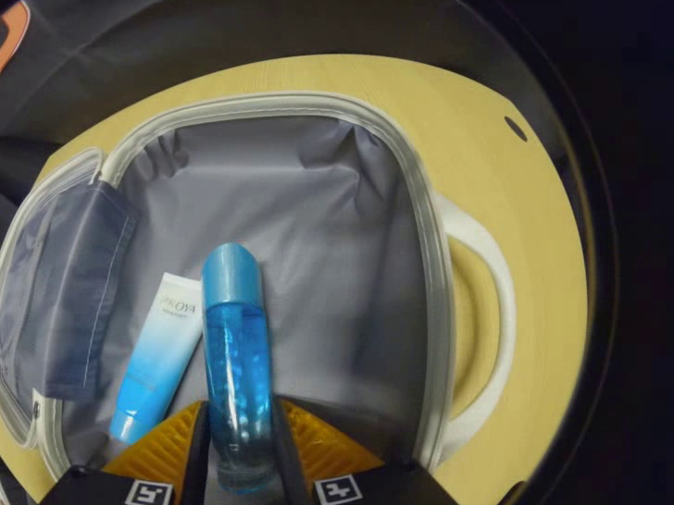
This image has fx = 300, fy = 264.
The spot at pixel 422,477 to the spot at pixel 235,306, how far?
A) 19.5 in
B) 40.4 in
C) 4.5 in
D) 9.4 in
C) 4.5 in
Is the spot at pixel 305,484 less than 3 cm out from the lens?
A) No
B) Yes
A) No
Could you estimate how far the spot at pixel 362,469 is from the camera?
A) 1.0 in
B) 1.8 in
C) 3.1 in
C) 3.1 in
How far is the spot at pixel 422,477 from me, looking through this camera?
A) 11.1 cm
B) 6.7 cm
B) 6.7 cm
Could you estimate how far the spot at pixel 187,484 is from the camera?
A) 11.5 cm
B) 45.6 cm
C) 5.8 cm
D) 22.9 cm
C) 5.8 cm
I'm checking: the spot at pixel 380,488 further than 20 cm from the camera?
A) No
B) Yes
A) No
